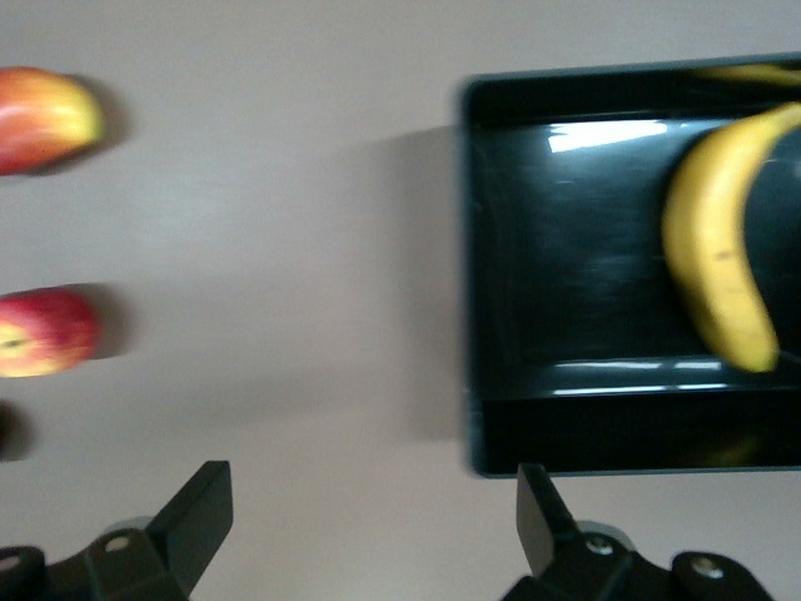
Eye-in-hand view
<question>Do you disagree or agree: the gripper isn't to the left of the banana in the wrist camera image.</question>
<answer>disagree</answer>
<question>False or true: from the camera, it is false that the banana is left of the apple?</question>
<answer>true</answer>
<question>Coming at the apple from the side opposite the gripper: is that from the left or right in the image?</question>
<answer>left</answer>
